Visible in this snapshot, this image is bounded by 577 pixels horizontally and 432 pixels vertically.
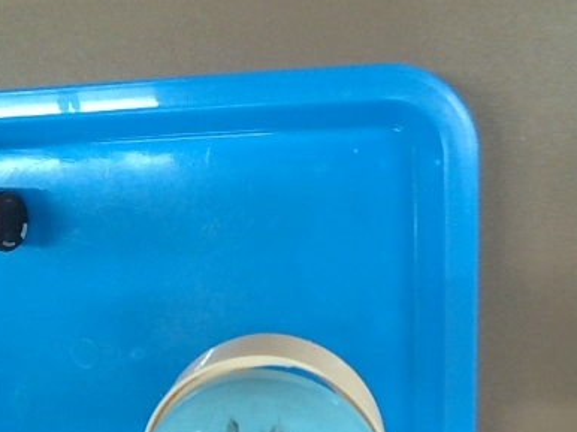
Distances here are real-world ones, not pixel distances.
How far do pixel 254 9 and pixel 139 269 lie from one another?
136 mm

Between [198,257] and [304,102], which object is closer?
[304,102]

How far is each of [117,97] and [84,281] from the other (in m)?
0.102

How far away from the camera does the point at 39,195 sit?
0.970 feet

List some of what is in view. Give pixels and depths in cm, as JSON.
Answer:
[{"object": "tray floor", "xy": [124, 355], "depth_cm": 30.0}]

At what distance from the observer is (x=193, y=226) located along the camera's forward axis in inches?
11.17

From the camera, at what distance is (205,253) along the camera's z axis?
11.20 inches

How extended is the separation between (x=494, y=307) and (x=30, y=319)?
0.779 feet

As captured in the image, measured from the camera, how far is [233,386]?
12.1 cm

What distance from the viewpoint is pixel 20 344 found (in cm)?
30.9

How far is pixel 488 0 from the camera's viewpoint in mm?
254

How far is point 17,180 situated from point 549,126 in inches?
10.08

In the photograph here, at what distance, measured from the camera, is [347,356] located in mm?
278

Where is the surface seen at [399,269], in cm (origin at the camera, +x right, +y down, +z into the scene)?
(5.2, 2.6, 26.9)

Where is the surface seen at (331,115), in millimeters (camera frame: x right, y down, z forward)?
(18, -42, 250)

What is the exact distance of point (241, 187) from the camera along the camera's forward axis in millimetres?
277

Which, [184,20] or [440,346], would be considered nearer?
[440,346]

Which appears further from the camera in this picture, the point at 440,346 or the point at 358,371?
the point at 358,371
